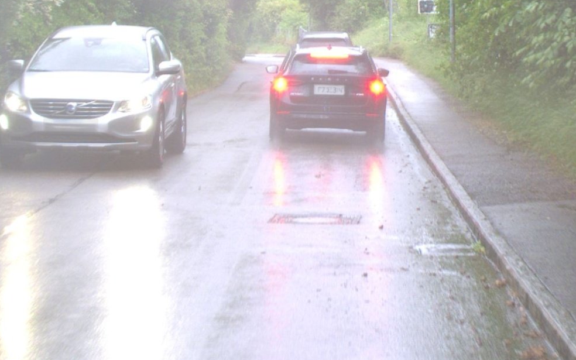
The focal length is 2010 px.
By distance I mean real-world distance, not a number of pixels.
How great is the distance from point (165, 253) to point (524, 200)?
5.04 metres

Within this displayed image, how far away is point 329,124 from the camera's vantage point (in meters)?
29.1

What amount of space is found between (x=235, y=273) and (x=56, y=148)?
9.31 metres

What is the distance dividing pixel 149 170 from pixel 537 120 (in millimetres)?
5897

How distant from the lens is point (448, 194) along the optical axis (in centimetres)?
2137

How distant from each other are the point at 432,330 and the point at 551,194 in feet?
28.7

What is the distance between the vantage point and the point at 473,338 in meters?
11.0

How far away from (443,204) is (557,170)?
11.1 ft

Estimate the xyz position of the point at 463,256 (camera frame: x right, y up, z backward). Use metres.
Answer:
(1.38, -0.60, -15.72)

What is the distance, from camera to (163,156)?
23507 millimetres

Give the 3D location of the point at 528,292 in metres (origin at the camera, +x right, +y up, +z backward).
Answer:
(1.52, -0.71, -12.65)

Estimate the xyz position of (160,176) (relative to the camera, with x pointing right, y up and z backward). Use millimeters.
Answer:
(-1466, 42, -23259)

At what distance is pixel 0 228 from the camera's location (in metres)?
16.8

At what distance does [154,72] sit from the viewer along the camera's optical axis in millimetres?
25078

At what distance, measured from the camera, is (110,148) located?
22938mm

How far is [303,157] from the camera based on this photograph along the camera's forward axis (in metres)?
29.2

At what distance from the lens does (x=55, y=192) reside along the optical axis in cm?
2043
